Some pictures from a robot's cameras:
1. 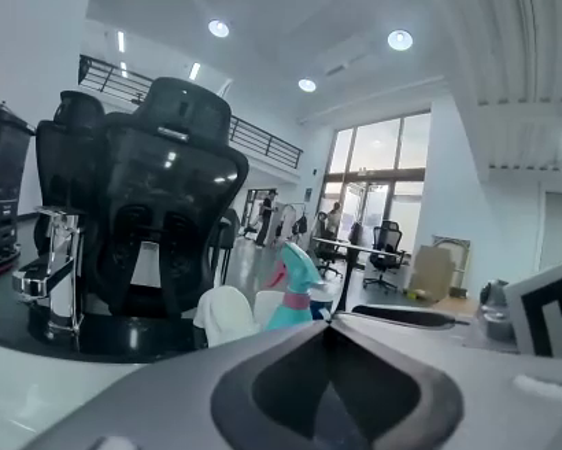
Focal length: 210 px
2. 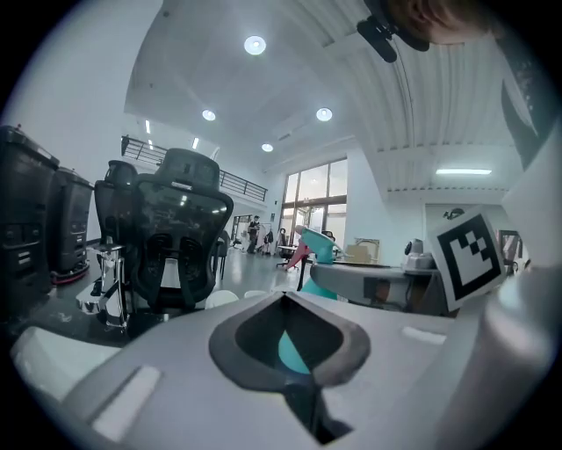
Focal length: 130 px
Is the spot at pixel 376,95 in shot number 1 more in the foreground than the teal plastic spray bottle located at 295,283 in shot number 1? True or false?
false
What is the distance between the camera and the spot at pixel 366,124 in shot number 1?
5.43 m
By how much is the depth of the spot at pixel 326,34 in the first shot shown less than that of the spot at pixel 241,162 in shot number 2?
2.65 m
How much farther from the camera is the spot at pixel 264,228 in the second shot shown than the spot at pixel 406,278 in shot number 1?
2.87 m
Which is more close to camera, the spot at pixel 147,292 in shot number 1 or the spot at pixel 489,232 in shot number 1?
the spot at pixel 147,292 in shot number 1
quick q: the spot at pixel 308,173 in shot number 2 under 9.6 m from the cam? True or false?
true
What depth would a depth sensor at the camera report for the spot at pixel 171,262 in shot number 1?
0.74 m
